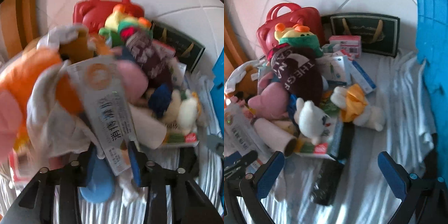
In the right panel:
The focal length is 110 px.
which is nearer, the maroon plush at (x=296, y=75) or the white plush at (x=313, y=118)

white plush

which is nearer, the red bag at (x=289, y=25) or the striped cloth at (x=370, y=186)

striped cloth

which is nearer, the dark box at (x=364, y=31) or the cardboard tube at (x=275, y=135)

cardboard tube

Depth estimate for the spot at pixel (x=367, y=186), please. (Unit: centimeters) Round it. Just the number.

14

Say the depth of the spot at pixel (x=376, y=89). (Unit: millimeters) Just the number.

261

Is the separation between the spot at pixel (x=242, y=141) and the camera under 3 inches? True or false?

false

